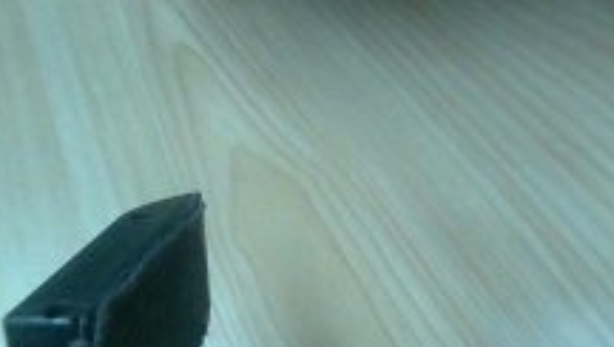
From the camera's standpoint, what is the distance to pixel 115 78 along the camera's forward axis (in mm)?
217

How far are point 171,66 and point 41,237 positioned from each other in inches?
2.87

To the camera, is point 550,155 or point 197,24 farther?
point 197,24

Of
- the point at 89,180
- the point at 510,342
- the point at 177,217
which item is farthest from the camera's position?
the point at 89,180

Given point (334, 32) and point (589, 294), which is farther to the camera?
point (334, 32)

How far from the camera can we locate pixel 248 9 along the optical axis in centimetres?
23.4

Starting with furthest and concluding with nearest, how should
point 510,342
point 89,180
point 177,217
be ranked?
point 89,180 > point 510,342 > point 177,217

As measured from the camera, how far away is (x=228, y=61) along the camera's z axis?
0.707ft

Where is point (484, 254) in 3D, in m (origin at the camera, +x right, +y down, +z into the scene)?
(0.044, 0.020, 0.149)

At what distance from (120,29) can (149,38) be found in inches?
0.53

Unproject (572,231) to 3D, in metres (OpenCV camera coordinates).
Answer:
(0.067, 0.015, 0.149)

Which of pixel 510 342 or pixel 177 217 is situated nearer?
pixel 177 217

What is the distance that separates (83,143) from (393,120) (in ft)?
0.310

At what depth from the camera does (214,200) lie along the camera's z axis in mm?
174

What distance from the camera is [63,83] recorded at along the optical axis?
0.218 m

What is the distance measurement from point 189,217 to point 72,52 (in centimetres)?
16.2

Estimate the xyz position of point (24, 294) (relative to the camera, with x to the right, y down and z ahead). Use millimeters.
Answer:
(-70, 30, 162)

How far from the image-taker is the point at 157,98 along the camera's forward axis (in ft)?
0.680

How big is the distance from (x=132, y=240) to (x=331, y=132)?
0.108 m

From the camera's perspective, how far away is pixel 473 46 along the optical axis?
20.3cm

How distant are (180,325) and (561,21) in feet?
0.570

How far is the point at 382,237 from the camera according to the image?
0.157 metres

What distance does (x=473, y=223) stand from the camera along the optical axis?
156 mm
